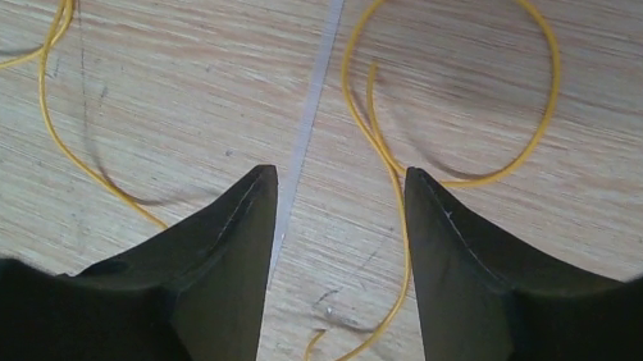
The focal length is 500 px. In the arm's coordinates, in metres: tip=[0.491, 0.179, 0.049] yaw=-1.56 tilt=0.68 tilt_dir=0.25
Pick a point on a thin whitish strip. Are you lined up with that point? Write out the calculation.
Thin whitish strip: at (317, 88)
Where the gripper would land if it went straight down: (358, 147)
Error right in the picture: about -0.015 m
Error up in the picture: about 0.021 m
Picture right, in the arm's axes = (cos(yaw), sin(yaw)) = (cos(-1.56), sin(-1.56)) = (0.011, -1.000)
Picture up, in the arm's axes = (-sin(yaw), cos(yaw)) = (1.000, 0.011)
Move = error right * picture right + error up * picture up = -0.015 * (0.011, -1.000) + 0.021 * (1.000, 0.011) = (0.021, 0.015) m
Goal = tip + move = (0.491, 0.179) + (0.021, 0.015) = (0.512, 0.194) m
Distance to move = sqrt(0.021^2 + 0.015^2) = 0.026 m
Lined up (within 0.02 m)? 0.026 >= 0.02, so no
